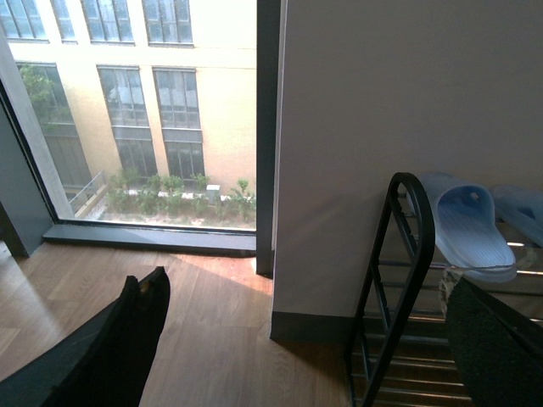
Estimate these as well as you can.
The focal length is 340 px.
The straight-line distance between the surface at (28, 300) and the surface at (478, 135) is 116.0 cm.
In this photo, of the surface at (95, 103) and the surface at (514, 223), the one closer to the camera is the surface at (514, 223).
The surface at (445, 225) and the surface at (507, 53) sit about 23.5 cm from each other.
